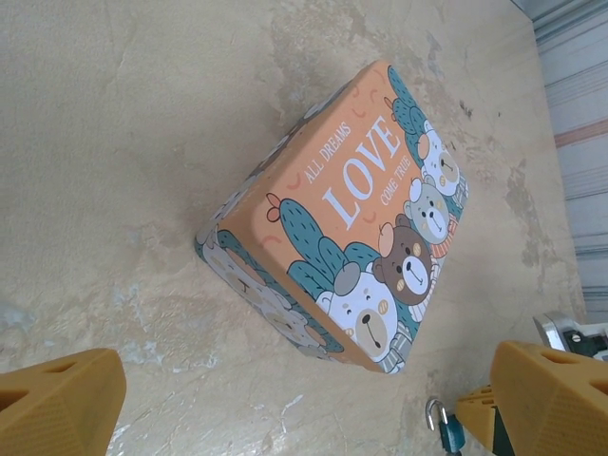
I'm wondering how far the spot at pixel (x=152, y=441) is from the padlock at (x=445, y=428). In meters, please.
About 0.266 meters

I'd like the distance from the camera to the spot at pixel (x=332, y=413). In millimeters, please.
About 270 millimeters

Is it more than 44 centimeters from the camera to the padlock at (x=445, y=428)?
No

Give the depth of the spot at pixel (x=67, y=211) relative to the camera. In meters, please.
About 0.189 meters

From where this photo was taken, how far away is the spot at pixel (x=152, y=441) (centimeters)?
About 19.5 centimeters

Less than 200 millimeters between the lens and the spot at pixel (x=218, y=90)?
No

